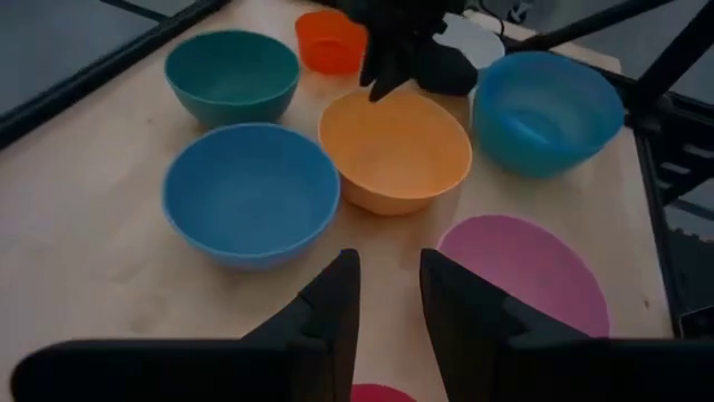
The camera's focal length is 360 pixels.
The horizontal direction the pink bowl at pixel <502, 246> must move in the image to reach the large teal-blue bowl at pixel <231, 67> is left.
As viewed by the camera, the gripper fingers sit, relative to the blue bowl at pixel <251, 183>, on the right.
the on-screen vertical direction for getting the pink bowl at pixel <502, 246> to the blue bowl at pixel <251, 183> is up
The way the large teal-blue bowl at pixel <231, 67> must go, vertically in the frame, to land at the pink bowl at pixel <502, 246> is down.
